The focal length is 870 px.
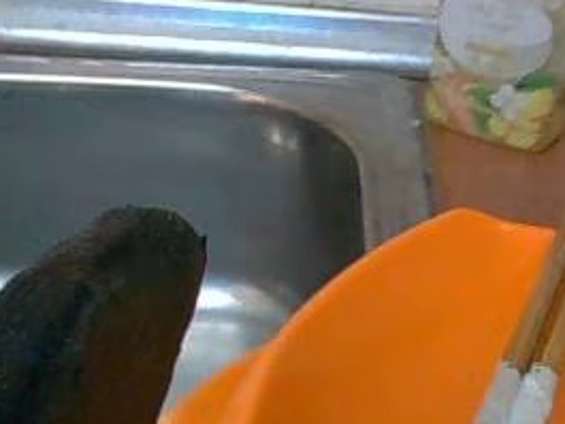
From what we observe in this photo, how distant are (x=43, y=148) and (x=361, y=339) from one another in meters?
0.349

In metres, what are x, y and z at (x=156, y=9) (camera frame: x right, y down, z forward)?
(-0.079, -0.130, 0.560)

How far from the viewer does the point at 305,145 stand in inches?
19.01

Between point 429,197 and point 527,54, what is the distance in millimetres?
96

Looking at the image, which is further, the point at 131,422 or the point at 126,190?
the point at 126,190

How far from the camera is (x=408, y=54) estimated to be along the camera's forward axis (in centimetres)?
53.5

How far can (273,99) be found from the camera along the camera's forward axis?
0.496 metres

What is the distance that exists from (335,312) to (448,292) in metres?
0.037

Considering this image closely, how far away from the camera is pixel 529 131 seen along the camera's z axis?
1.471 feet

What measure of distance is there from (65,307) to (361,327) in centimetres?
15.4

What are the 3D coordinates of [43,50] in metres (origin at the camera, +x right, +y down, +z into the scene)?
(-0.145, -0.100, 0.551)

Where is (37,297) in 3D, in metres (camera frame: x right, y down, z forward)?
(-0.021, 0.007, 0.079)

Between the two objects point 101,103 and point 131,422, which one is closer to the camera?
point 131,422

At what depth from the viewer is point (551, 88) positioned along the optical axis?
0.439m

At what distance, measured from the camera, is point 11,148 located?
1.734ft

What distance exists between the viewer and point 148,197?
1.755 feet

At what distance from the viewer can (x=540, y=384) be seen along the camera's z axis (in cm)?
19.1

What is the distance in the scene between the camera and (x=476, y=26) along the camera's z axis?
1.441 feet

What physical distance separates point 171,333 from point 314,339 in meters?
0.121

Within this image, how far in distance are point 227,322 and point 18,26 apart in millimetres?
224

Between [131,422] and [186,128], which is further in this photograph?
[186,128]
